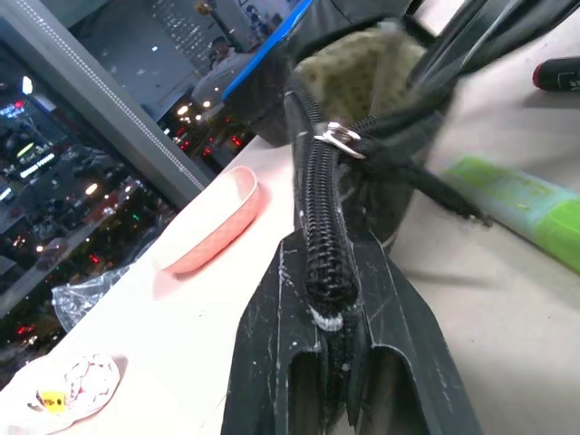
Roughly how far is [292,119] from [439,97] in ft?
0.152

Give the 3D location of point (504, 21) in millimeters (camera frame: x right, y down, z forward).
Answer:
(57, -54, 98)

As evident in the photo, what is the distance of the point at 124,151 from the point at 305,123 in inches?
31.11

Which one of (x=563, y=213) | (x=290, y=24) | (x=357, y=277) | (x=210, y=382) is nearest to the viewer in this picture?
(x=357, y=277)

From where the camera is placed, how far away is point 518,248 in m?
0.158

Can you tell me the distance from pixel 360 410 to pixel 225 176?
42.5cm

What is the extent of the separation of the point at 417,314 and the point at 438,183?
0.060 meters

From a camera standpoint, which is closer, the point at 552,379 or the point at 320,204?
the point at 320,204

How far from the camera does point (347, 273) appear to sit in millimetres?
64

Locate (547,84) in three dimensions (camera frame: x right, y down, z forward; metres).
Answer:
(0.157, -0.084, 0.224)

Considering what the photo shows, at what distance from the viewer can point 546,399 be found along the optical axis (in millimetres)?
113

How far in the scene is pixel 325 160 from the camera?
8.5 cm

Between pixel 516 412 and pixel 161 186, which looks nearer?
pixel 516 412

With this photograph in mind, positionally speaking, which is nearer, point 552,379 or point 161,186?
point 552,379

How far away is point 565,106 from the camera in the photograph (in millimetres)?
206

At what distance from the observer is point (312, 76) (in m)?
0.154

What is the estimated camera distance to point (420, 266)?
186 mm

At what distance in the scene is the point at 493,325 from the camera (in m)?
0.140

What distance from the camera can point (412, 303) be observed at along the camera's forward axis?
65mm

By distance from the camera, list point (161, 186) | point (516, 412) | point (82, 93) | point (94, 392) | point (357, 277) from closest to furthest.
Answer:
point (357, 277) → point (516, 412) → point (94, 392) → point (82, 93) → point (161, 186)

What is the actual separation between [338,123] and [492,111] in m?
0.202

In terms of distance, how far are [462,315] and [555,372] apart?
0.126 feet

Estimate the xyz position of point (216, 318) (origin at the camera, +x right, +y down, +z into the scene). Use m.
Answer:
(-0.060, 0.077, 0.288)
